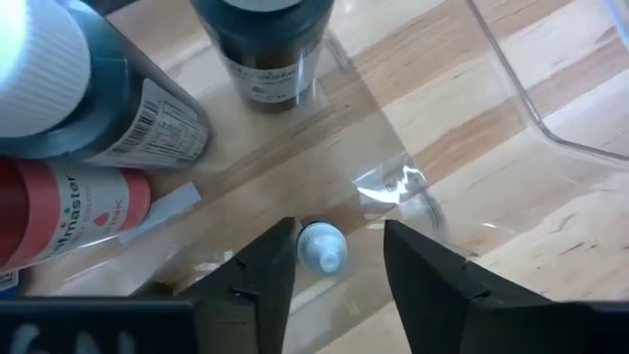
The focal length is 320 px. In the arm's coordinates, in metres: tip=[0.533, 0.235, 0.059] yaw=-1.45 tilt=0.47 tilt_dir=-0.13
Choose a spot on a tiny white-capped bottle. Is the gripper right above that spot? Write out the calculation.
Tiny white-capped bottle: at (322, 245)
Going straight down, the gripper lands at: (329, 229)
Gap right in the image ≈ -0.009 m
Gap up in the image ≈ -0.002 m
Image right, in the arm's axes = (cos(yaw), sin(yaw)) = (cos(-1.45), sin(-1.45)) = (0.121, -0.993)
Image up, in the arm's axes = (-sin(yaw), cos(yaw)) = (0.993, 0.121)
Move = gap right · image right + gap up · image up = -0.009 · (0.121, -0.993) + (-0.002) · (0.993, 0.121) = (-0.003, 0.009) m
New position = tip + move = (0.533, 0.235) + (-0.003, 0.009) = (0.530, 0.244) m
Distance to move = √((-0.003)² + 0.009²) = 0.009 m
Lined up (within 0.02 m)? 0.009 < 0.02, so yes
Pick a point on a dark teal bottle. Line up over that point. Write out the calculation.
Dark teal bottle: at (265, 49)
Going straight down, the gripper lands at: (329, 229)
Gap right in the image ≈ -0.026 m
Gap up in the image ≈ 0.049 m
Image right, in the arm's axes = (cos(yaw), sin(yaw)) = (cos(-1.45), sin(-1.45)) = (0.121, -0.993)
Image up, in the arm's axes = (-sin(yaw), cos(yaw)) = (0.993, 0.121)
Move = gap right · image right + gap up · image up = -0.026 · (0.121, -0.993) + 0.049 · (0.993, 0.121) = (0.046, 0.032) m
New position = tip + move = (0.533, 0.235) + (0.046, 0.032) = (0.579, 0.267) m
Distance to move = √(0.046² + 0.032²) = 0.056 m
Lined up before the move (within 0.02 m)? 0.056 ≥ 0.02, so no
